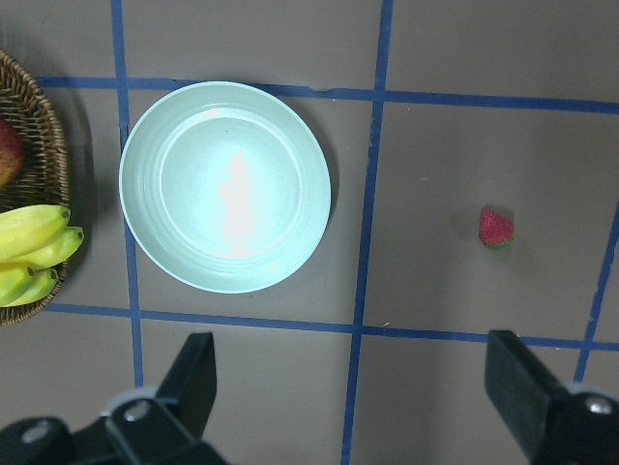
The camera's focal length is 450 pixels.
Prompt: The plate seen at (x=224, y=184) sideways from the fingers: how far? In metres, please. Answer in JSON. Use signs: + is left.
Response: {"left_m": 0.106}

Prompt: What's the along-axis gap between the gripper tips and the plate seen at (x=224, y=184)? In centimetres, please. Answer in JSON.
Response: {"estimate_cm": 28.3}

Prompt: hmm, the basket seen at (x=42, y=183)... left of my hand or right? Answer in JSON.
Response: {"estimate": "left"}

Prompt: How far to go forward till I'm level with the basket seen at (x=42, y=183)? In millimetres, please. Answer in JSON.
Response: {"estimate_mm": 284}

